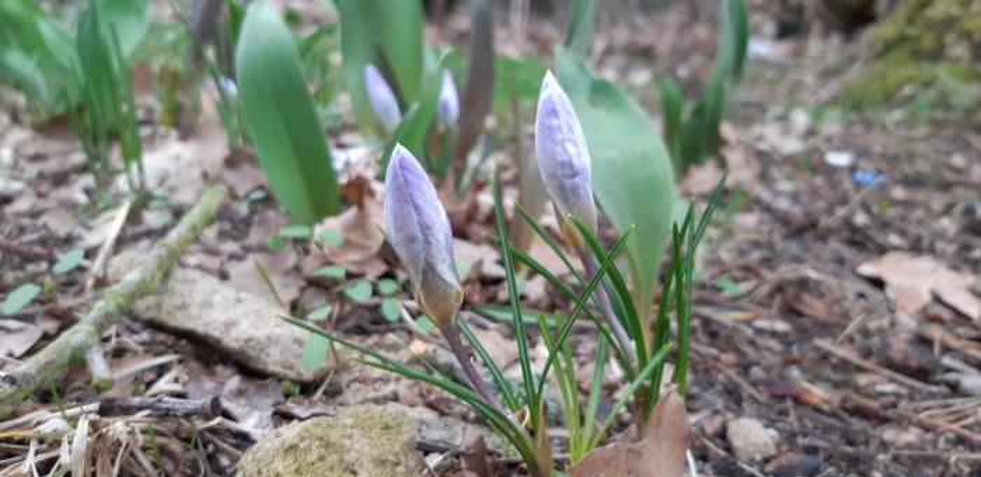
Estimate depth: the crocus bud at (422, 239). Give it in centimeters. 19.6 cm.
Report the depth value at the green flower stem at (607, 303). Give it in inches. 9.3 in.
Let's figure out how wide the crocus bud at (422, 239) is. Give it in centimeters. 1.1 cm.
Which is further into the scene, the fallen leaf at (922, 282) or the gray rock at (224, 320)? The fallen leaf.
